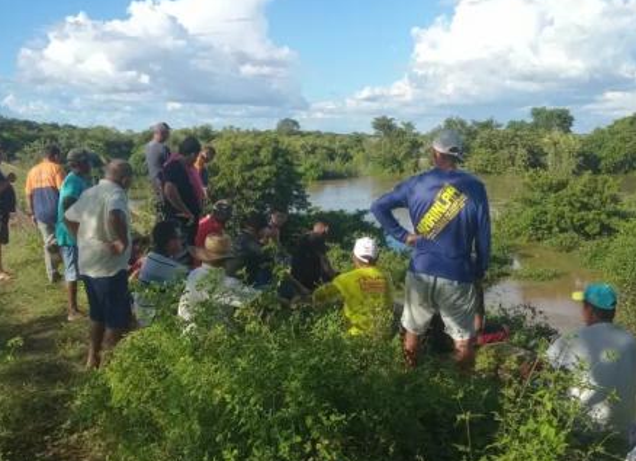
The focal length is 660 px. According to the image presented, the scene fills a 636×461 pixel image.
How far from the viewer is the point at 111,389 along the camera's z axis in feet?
11.5

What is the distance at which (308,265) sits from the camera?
6.36 metres

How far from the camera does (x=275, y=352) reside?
272cm

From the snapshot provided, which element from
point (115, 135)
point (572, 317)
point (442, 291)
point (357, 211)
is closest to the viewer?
point (442, 291)

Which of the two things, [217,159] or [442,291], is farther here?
[217,159]

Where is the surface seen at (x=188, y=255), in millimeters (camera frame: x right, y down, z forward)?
(-1183, 226, 6056)

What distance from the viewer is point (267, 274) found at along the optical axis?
6260 millimetres

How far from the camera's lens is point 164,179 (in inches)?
261

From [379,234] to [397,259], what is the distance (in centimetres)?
205

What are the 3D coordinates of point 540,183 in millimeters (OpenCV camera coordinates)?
(8596, -1792, 25134)

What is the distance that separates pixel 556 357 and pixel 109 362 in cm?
250

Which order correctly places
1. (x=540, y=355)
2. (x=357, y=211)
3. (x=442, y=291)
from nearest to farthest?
(x=540, y=355), (x=442, y=291), (x=357, y=211)

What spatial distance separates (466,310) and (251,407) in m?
1.96

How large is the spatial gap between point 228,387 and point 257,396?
131mm

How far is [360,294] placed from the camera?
459 centimetres

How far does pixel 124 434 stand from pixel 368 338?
1.30 meters

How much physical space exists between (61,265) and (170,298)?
514cm

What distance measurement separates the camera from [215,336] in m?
3.06

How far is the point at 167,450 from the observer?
277cm

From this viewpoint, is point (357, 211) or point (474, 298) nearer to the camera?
point (474, 298)

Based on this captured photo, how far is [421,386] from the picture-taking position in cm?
316

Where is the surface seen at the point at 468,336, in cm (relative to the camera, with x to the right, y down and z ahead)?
(95, 67, 411)

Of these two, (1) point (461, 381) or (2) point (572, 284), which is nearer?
(1) point (461, 381)
